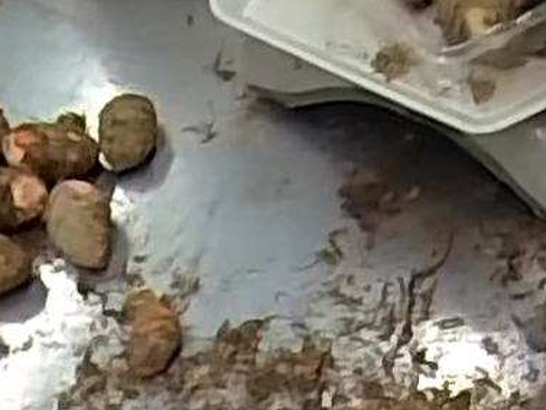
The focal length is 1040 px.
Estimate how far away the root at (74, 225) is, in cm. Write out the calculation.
Edges: (79, 180), (79, 268)
Actual size ≈ 5.9 cm
Size in the image = 268 − 180 = 88 px
Depth = focal length × actual size / size in the image = 1040 × 5.9 / 88 = 69.7 cm
